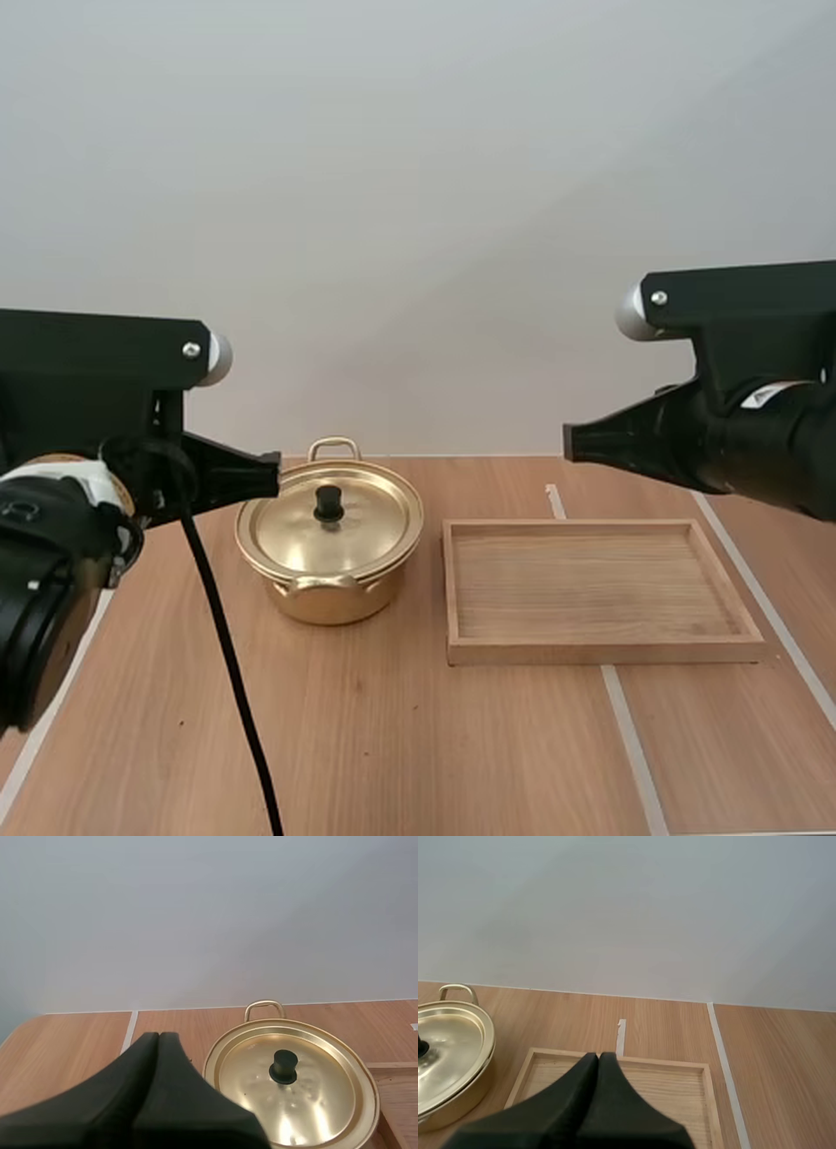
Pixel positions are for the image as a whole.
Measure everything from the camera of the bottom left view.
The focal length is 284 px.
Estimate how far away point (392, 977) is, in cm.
45.4
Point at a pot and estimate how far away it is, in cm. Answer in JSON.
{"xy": [302, 1092], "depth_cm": 27.0}
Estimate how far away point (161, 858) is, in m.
0.37
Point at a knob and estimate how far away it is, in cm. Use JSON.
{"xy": [283, 1067], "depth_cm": 27.0}
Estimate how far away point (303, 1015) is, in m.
0.47
